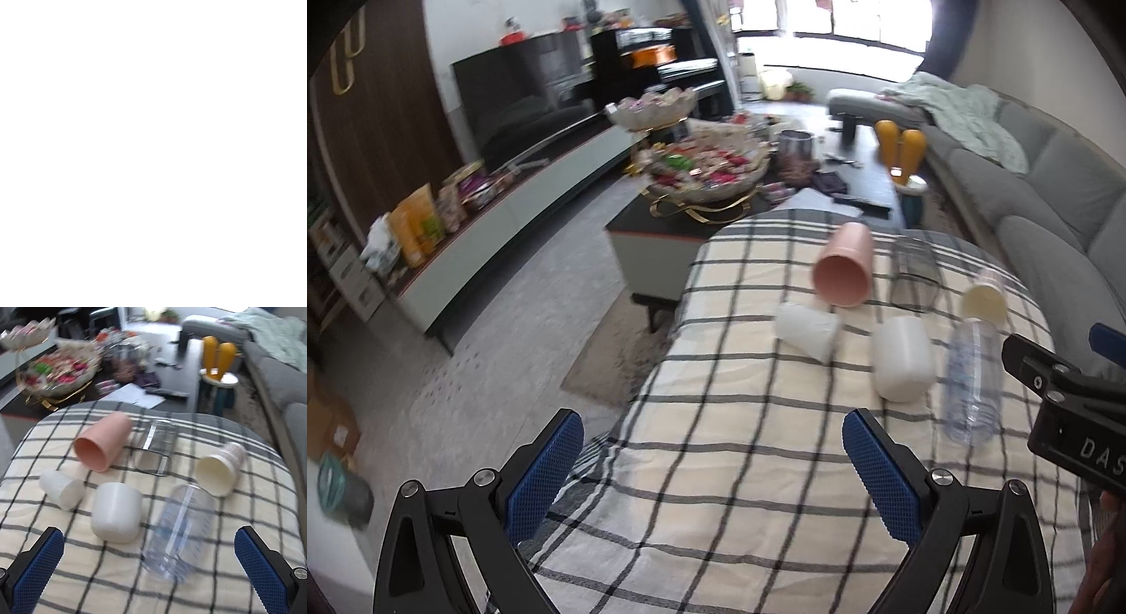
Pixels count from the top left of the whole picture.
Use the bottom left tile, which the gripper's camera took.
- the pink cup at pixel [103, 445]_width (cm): 7
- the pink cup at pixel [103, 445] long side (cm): 12
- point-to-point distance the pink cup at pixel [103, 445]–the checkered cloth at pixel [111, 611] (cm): 24
